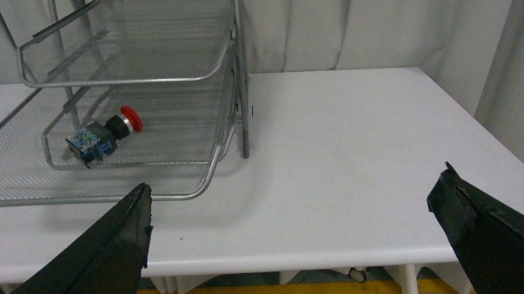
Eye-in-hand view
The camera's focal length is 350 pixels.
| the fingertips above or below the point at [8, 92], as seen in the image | below |
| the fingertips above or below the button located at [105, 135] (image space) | below |
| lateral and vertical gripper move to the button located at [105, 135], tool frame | left by 17 cm; down by 14 cm |
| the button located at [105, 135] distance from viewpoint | 37 cm |
